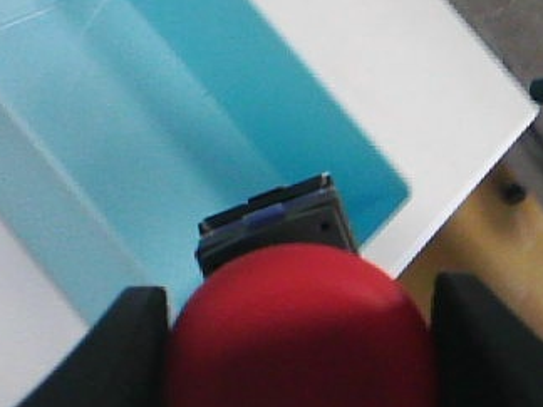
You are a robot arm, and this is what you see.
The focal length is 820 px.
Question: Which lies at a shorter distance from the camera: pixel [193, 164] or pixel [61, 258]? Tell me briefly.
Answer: It looks like pixel [61, 258] is nearer.

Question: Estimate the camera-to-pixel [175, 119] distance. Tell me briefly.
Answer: The camera is 682 millimetres from pixel [175, 119].

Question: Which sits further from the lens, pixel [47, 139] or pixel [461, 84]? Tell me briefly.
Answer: That would be pixel [461, 84].

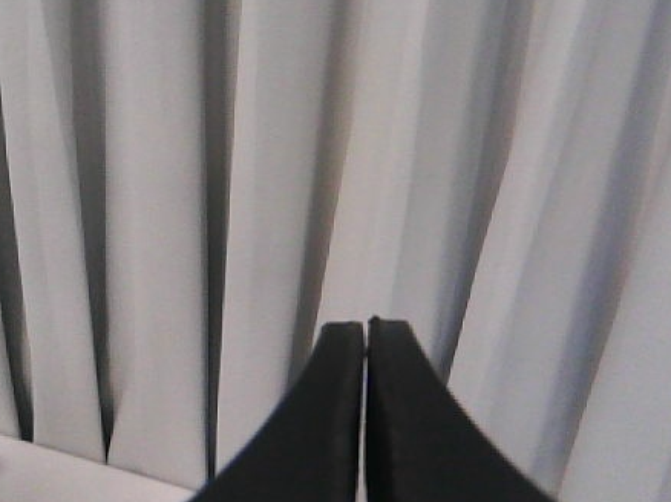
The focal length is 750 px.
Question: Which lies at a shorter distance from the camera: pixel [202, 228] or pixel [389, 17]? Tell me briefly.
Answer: It looks like pixel [389, 17] is nearer.

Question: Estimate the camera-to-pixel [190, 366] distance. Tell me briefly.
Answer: The camera is 742 millimetres from pixel [190, 366].

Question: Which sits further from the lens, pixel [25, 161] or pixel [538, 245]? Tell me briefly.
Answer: That would be pixel [25, 161].

